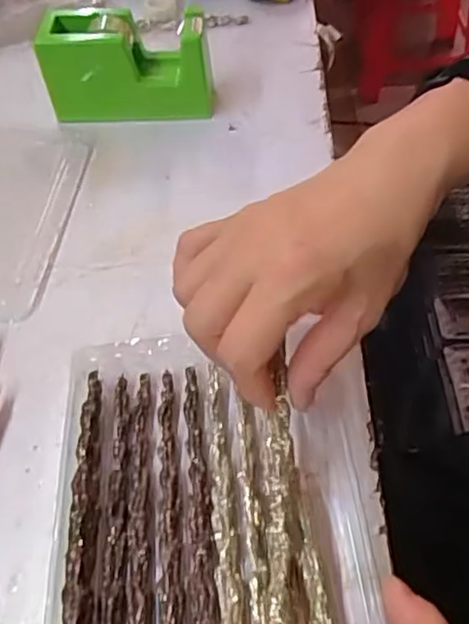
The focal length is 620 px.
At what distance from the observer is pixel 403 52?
6.241 ft

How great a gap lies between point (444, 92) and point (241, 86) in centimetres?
26.0

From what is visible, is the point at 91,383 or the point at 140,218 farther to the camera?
the point at 140,218

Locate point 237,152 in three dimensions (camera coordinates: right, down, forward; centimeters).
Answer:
(0.3, -12.6, 47.7)

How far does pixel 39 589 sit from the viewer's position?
0.988ft

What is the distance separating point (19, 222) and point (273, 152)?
0.196m

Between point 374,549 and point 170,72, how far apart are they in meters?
0.393

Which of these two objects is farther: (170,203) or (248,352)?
(170,203)

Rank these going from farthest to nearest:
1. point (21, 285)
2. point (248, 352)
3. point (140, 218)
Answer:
point (140, 218) > point (21, 285) > point (248, 352)

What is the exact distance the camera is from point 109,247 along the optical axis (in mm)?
430

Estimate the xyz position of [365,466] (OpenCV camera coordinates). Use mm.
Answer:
(68, 78, 322)

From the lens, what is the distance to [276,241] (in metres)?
0.265

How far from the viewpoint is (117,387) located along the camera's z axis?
1.172 feet

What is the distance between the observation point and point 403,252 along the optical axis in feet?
0.911

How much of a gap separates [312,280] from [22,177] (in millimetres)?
302

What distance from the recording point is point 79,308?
15.58 inches

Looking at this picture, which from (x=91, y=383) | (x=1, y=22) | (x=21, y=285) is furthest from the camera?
(x=1, y=22)

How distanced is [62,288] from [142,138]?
0.165 metres

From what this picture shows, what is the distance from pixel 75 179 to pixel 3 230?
66mm

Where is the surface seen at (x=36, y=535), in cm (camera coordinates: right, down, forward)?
(-9.4, 10.6, 31.5)

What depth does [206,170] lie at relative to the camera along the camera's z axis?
470 millimetres

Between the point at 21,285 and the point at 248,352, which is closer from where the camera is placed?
the point at 248,352

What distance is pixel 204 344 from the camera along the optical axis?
0.284 m
